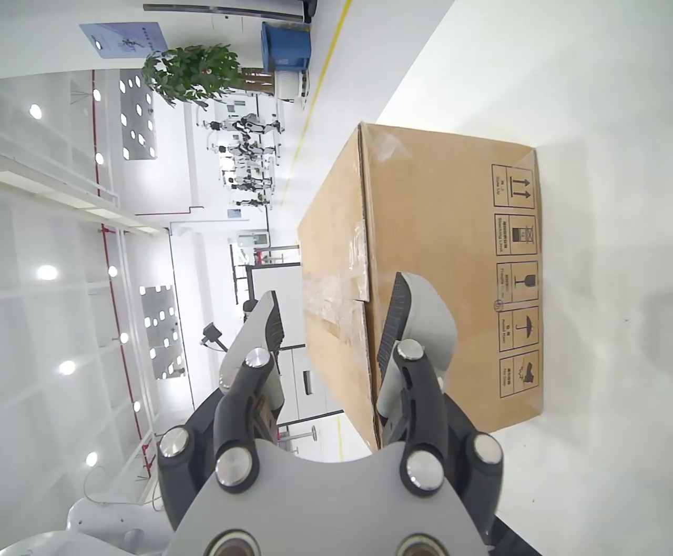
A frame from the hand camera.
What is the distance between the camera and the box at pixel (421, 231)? approx. 0.196 m
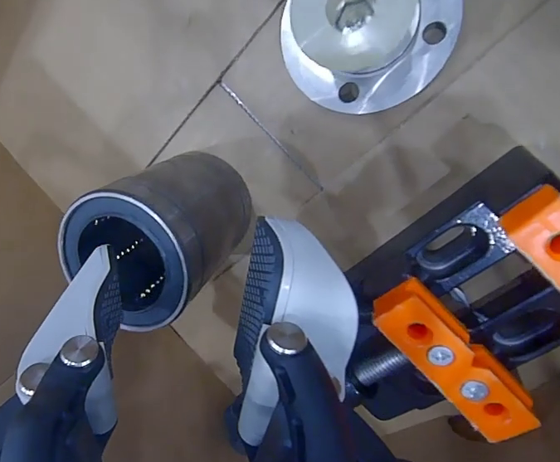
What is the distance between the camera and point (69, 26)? approx. 0.167 m
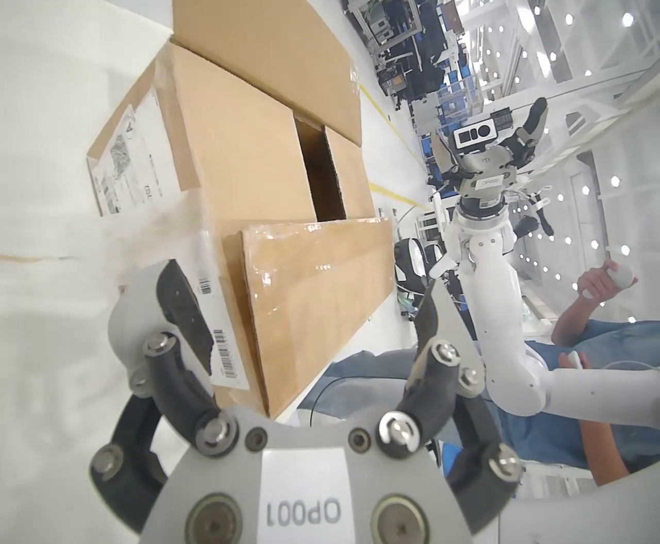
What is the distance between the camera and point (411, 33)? approx. 3.765 m
